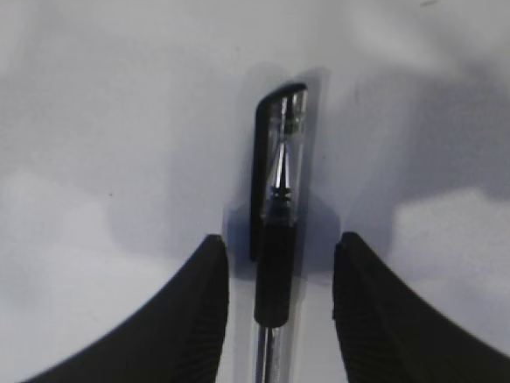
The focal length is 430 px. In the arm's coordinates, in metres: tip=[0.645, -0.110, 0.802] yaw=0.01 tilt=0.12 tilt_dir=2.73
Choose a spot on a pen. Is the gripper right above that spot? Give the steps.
Pen: pixel (277, 226)
Going straight down, the gripper lands at: (277, 246)
Gap right in the image ~ 0.000 m
Gap up in the image ~ 0.007 m
Image right, in the arm's axes = (cos(yaw), sin(yaw)) = (cos(0.01), sin(0.01)) = (1.000, 0.010)
Image up, in the arm's axes = (-sin(yaw), cos(yaw)) = (-0.010, 1.000)
Move = gap right * image right + gap up * image up = 0.000 * (1.000, 0.010) + 0.007 * (-0.010, 1.000) = (0.000, 0.007) m
Target = tip + move = (0.645, -0.110) + (0.000, 0.007) = (0.645, -0.103) m
Distance to move = sqrt(0.000**2 + 0.007**2) = 0.007 m
Lined up (within 0.02 m)? 0.007 < 0.02, so yes
